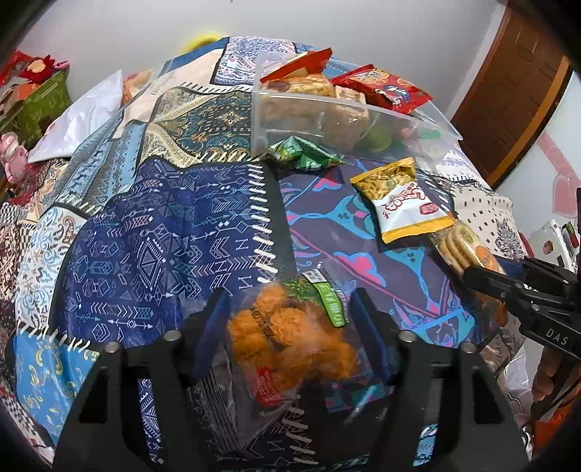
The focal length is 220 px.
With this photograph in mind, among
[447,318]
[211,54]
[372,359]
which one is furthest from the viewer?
[211,54]

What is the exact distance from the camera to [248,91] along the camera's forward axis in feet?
0.981

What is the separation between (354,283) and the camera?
141 millimetres

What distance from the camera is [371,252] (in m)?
0.157

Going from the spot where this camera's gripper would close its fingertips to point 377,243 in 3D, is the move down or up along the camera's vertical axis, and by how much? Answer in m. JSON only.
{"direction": "up", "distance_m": 0.028}

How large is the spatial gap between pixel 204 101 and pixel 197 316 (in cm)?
31.7

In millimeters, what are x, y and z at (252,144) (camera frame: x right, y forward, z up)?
(-38, 207, 89)

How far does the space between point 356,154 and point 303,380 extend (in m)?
0.224

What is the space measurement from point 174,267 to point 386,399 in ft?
0.513

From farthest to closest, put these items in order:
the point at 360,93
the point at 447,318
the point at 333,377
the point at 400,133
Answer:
the point at 360,93, the point at 400,133, the point at 447,318, the point at 333,377

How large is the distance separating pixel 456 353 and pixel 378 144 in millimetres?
219

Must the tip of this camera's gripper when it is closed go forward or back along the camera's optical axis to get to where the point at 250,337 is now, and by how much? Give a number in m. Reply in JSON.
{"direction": "back", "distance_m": 0.029}

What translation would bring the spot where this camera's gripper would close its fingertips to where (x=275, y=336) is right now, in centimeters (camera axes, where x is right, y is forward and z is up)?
(-0.7, -3.0, -1.5)

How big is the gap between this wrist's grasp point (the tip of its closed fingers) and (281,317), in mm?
27

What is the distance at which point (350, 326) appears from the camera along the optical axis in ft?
0.355

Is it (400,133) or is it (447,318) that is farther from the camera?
(400,133)

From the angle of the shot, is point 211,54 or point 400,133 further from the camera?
point 211,54

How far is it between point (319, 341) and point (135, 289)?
0.130m

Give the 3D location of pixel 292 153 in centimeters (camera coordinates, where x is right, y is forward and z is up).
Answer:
(0.1, 17.6, 6.7)

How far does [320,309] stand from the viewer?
0.109 meters

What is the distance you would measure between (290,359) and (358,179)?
6.34 inches

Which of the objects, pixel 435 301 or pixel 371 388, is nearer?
pixel 371 388

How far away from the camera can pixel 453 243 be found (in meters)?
0.143

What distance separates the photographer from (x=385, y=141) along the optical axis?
0.708 ft

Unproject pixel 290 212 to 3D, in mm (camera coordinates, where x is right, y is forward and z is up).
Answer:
(-1, 169, 17)

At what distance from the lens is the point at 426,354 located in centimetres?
6.1

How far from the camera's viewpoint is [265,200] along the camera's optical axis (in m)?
0.174
